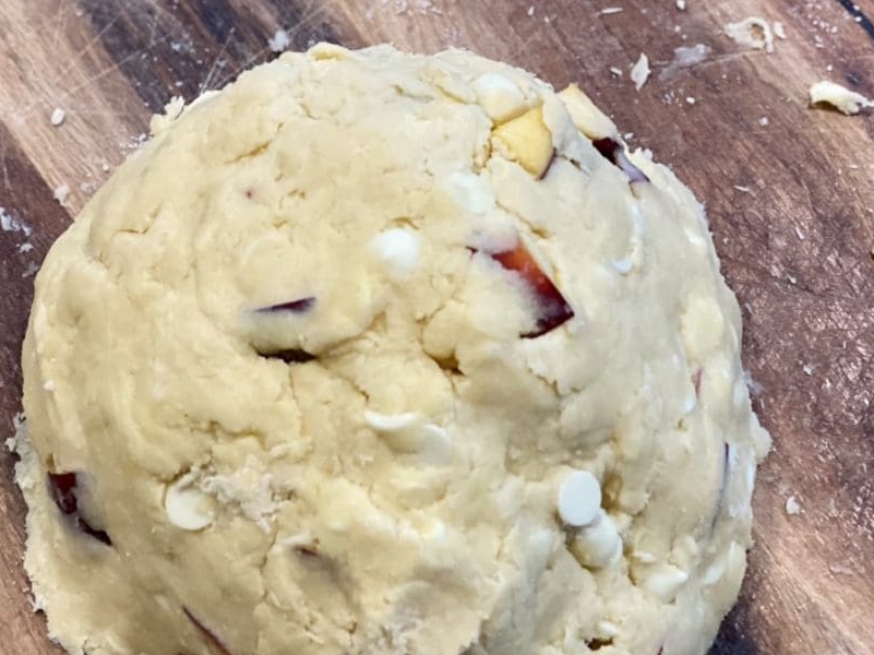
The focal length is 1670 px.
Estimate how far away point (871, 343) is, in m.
0.415
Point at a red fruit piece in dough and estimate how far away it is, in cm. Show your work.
Location: (538, 289)
Opposite edges: (512, 248), (558, 326)
Apparent span = √((558 - 512)² + (326 - 248)²) = 91 px
Actual span ≈ 1.8 cm
Distance = focal length · actual span / apparent span = 1670 · 1.8 / 91 = 33.0 cm
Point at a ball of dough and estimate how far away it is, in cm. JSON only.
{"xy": [388, 425], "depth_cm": 33.0}
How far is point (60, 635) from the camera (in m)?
0.382
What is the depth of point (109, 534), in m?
0.365
